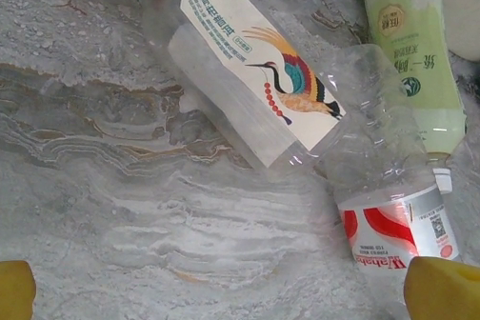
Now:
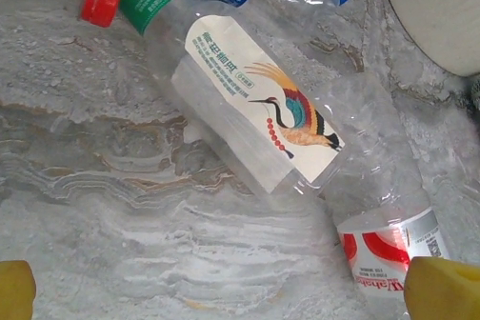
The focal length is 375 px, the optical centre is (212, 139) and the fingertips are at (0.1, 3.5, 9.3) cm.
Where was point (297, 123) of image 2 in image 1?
[296, 89]
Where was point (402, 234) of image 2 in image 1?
[405, 210]
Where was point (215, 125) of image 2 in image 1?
[211, 89]
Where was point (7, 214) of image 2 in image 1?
out of view
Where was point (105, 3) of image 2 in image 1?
out of view
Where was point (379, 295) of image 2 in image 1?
[379, 274]
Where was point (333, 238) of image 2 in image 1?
[334, 217]
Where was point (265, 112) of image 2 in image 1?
[262, 77]
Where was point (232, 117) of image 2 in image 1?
[229, 81]
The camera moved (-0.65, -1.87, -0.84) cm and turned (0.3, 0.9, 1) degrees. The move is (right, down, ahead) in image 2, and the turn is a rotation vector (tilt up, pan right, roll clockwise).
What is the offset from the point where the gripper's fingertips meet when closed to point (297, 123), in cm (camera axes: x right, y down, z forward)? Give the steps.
Match in image 1: (296, 89)
Lens distortion: small
Without the rotation = (296, 89) rotated by (-0.3, -0.9, -1) degrees = (289, 90)
Parallax in y = 90 - 123 = -33 px
Pixels from centre = 90 - 139 = -49 px
Depth = (focal length * move down - pixels from centre * move ahead) / parallax = (375 * (-1.87) - (-49) * (-0.84)) / (-33) = (-701.25 - 41.16) / (-33) = -742.41 / (-33) = 22.5 cm
Right of the camera = (x - centre x) * depth / focal length = (297 - 212) * 22.5 / 375 = 5.1 cm
Down from the camera = (y - centre y) * depth / focal length = (123 - 139) * 22.5 / 375 = -1.0 cm
From the fingertips = (right, down, depth) - fingertips = (5.1, -1.0, 22.5) - (0.1, 3.5, 9.3) = (5.0, -4.5, 13.2) cm
Between the fingers? no
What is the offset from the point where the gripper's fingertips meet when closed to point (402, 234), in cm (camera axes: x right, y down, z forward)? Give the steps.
Match in image 1: (405, 210)
Lens distortion: small
Without the rotation = (405, 210) rotated by (-0.3, -0.9, -1) degrees = (399, 208)
Parallax in y = 208 - 234 = -26 px
Pixels from centre = 208 - 139 = 69 px
Depth = (focal length * move down - pixels from centre * move ahead) / parallax = (375 * (-1.87) - 69 * (-0.84)) / (-26) = (-701.25 - (-57.96)) / (-26) = -643.29 / (-26) = 24.7 cm
Right of the camera ≈ 12.7 cm
Down from the camera ≈ 6.3 cm
From the fingertips = (right, down, depth) - fingertips = (12.7, 6.3, 24.7) - (0.1, 3.5, 9.3) = (12.6, 2.8, 15.4) cm
Between the fingers? no
